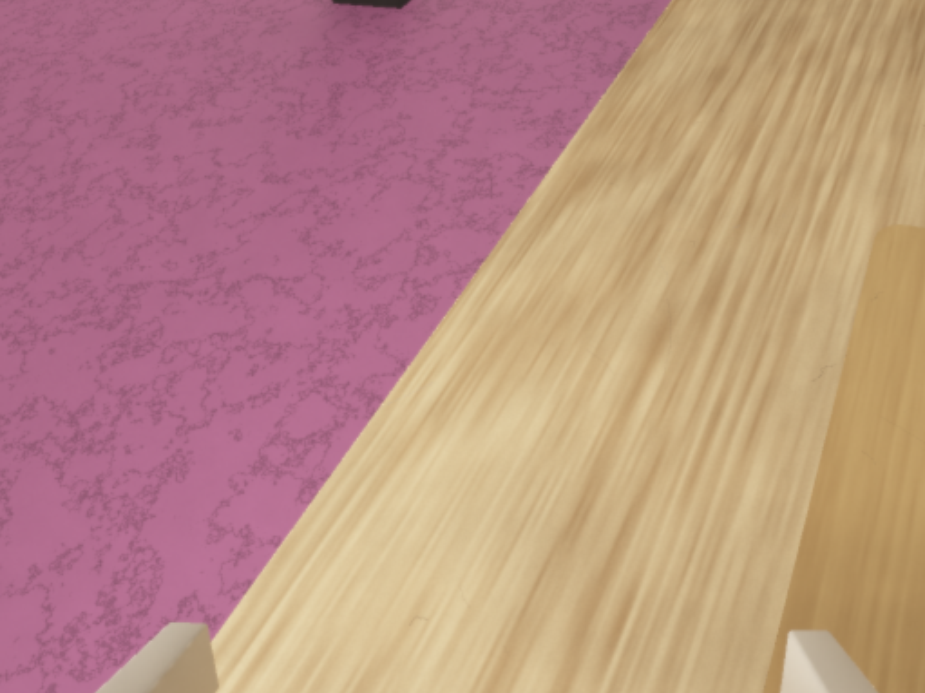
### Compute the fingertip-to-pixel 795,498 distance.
11.7cm

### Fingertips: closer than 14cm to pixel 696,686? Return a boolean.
true

